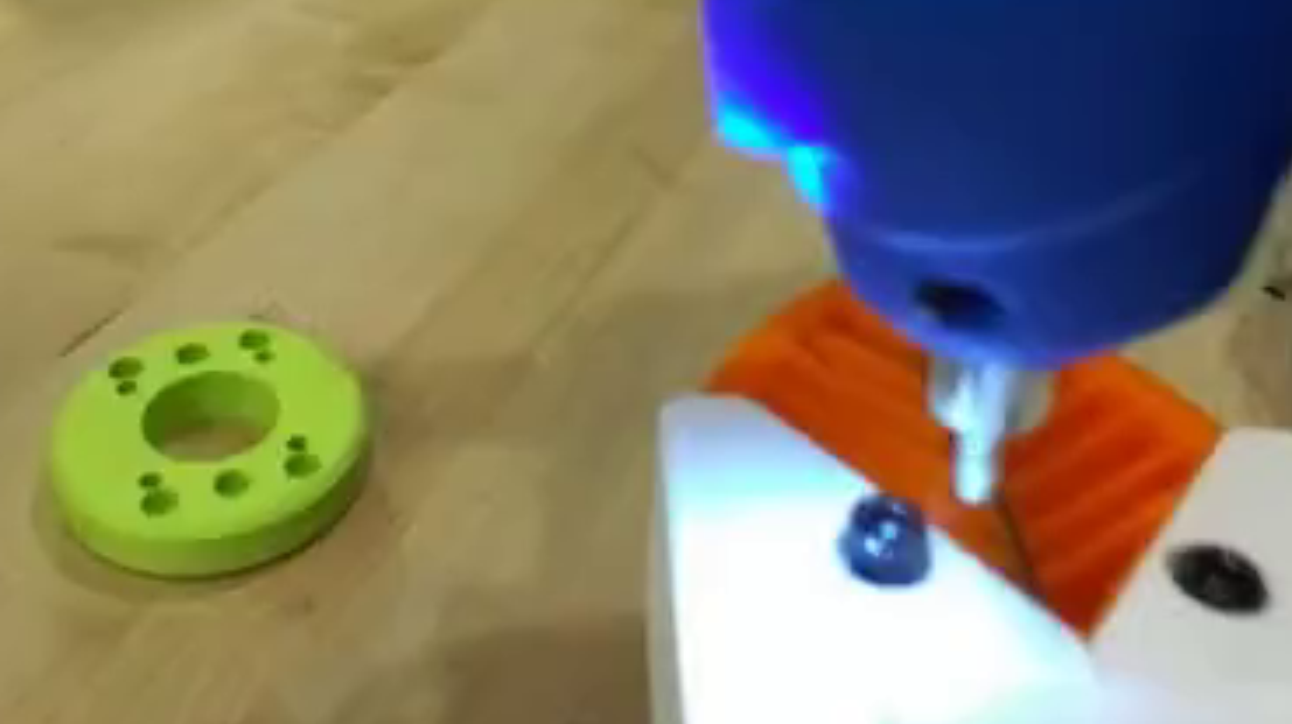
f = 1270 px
would the green disc at (211, 431) be more than 13 cm across
Answer in JSON.
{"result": false}

How far is the green disc at (211, 431) from where the picture was taken in cm? No need to be exact. Answer in JSON.
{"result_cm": 38}

